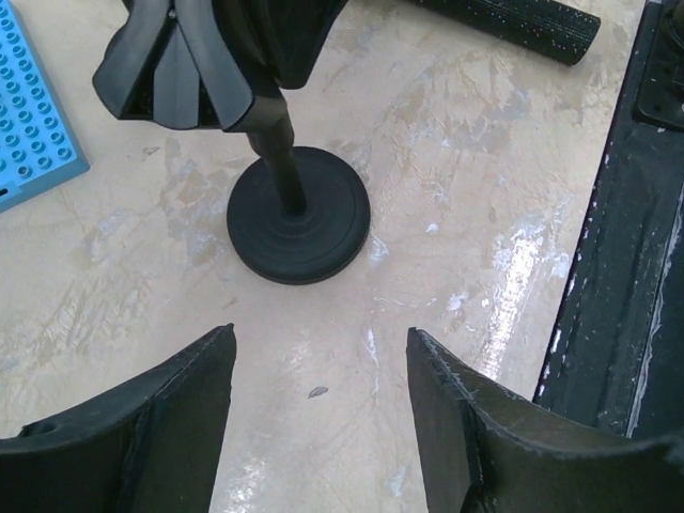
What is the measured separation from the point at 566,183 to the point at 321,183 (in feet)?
0.650

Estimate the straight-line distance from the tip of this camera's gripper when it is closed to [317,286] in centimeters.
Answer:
19.7

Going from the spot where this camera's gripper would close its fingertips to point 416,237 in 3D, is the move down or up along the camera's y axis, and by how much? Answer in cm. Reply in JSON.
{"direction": "up", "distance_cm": 4.0}

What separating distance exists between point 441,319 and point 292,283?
0.113m

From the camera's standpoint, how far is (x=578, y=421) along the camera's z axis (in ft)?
1.018

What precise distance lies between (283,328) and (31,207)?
228 mm

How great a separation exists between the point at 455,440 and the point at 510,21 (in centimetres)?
39.9

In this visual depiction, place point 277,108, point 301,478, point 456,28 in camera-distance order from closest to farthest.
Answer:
point 277,108 < point 301,478 < point 456,28

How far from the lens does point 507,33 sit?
1.295ft

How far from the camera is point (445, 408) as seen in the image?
0.305ft

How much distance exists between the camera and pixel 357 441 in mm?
311

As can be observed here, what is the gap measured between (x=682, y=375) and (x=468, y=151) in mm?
225

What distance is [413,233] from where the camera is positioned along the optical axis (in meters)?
0.357

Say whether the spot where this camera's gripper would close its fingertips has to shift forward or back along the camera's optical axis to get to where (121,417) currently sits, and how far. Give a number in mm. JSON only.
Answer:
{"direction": "back", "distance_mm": 72}

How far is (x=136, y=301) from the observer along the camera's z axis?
1.122 ft

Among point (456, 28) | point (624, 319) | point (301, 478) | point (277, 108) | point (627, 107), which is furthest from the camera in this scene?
point (456, 28)

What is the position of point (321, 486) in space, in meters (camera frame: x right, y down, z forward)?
(-0.014, 0.154, 0.303)

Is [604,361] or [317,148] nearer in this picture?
[604,361]

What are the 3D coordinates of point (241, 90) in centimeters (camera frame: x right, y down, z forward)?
(-3.1, -5.0, 13.9)

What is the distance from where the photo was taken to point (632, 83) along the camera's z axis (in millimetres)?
393

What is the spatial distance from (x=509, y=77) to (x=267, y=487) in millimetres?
379

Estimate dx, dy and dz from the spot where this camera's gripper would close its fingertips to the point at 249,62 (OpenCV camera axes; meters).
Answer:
(-0.023, -0.089, 0.001)

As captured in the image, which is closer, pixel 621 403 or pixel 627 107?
pixel 621 403

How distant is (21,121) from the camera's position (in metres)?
0.367

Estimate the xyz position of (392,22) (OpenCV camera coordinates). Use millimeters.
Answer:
(46, -213, 418)

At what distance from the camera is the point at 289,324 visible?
33.6 cm

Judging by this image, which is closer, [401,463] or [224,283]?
[401,463]
